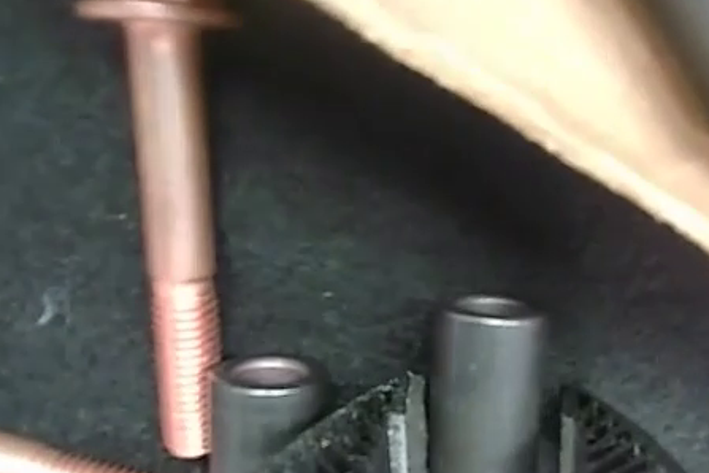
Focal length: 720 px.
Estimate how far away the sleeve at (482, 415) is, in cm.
11.9
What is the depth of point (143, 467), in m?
0.127
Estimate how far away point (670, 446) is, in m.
0.126
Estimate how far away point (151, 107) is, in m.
0.107
